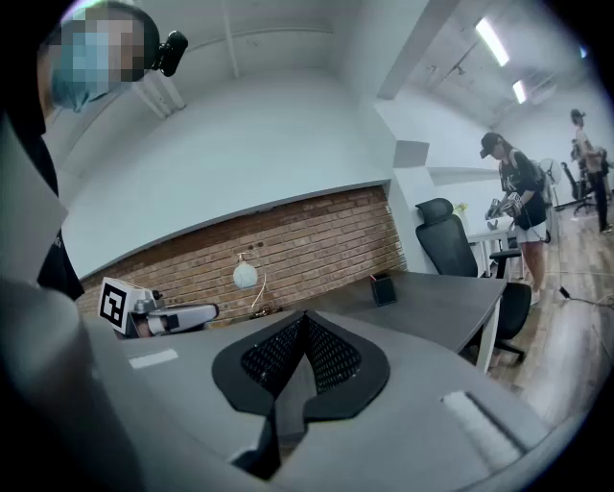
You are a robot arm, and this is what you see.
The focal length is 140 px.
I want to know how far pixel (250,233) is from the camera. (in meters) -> around 0.976 m
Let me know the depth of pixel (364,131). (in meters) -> around 1.028 m
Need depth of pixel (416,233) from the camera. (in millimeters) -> around 789 mm
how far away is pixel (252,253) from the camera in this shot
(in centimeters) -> around 96.2 cm
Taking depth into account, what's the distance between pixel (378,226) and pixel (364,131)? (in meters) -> around 0.835 m
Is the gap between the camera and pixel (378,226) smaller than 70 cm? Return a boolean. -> false
